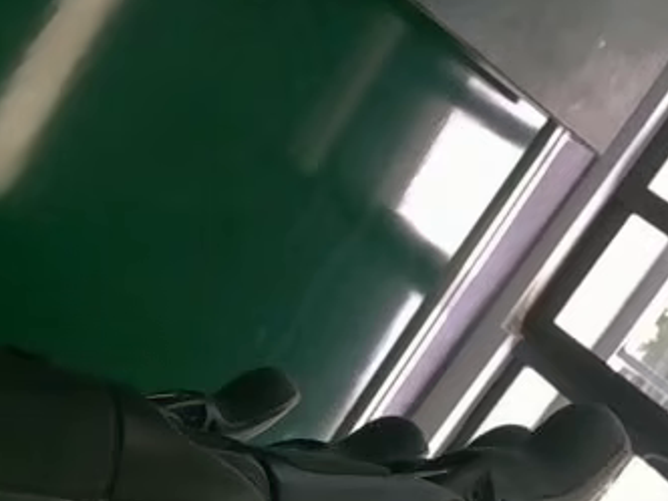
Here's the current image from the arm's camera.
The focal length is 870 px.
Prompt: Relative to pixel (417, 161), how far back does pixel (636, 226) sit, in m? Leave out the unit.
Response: 1.694

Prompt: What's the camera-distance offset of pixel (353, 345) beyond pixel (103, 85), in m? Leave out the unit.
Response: 0.320

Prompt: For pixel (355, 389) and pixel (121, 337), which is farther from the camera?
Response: pixel (355, 389)

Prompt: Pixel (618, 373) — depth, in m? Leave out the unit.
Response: 2.262

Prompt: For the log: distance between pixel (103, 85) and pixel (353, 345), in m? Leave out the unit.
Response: 0.374

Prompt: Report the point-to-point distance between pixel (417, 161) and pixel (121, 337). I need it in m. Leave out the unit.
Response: 0.239

